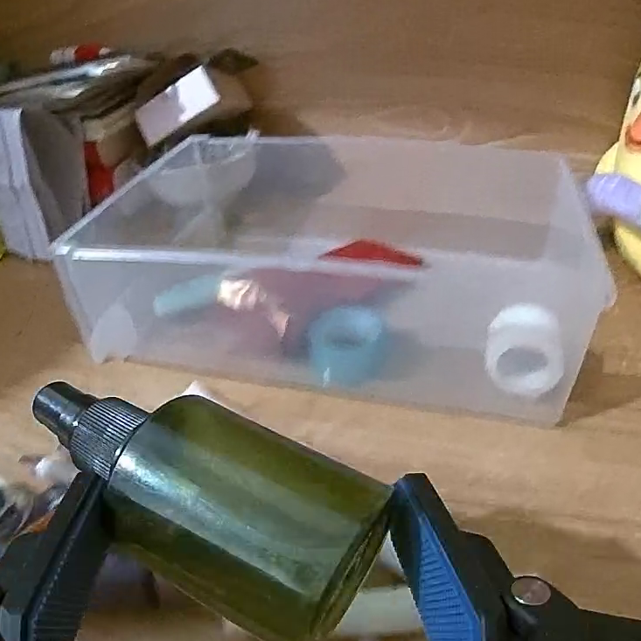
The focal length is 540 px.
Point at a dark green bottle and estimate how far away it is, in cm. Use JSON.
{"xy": [259, 526], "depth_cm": 9.7}
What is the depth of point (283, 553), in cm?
9.3
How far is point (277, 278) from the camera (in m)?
0.224
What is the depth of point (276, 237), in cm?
39.0
